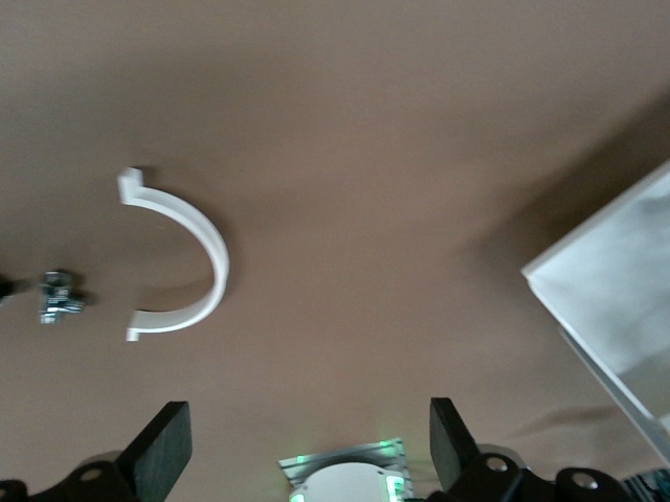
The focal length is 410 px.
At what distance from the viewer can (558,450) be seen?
2.266ft

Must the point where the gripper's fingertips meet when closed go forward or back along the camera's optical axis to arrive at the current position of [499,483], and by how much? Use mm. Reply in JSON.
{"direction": "back", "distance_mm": 68}

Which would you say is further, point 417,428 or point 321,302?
point 417,428

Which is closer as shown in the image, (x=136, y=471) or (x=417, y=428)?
(x=136, y=471)

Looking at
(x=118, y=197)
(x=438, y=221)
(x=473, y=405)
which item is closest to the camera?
(x=118, y=197)

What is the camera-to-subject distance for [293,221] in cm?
40.0

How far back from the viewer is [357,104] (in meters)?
0.343

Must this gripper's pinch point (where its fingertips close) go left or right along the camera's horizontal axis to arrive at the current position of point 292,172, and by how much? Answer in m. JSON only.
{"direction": "left", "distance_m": 0.032}

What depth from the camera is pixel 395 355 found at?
0.520 metres

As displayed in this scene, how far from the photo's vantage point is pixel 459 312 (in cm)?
48.7

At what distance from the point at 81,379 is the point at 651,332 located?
67.6 cm

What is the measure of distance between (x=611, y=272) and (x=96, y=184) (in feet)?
1.721

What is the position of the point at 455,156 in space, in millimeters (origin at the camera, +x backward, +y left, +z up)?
(-376, -109, 92)

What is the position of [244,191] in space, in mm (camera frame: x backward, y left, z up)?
(-378, 88, 59)

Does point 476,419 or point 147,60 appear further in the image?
point 476,419

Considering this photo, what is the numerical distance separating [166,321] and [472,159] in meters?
0.357

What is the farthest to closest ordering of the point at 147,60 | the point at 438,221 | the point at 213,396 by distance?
the point at 213,396
the point at 438,221
the point at 147,60

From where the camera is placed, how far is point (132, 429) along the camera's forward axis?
22.03 inches

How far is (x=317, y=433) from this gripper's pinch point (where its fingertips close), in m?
0.482

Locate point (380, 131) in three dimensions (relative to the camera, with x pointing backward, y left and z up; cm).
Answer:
(-35.7, -3.7, 11.0)

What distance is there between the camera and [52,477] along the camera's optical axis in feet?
1.983

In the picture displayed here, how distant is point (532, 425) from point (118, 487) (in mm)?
685

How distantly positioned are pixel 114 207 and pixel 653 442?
55.2 centimetres

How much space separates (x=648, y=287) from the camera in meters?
0.455

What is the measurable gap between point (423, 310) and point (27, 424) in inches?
21.17

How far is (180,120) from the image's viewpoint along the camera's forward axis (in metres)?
0.338

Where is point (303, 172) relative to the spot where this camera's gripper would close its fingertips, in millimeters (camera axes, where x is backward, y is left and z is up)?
(-208, 22, 139)
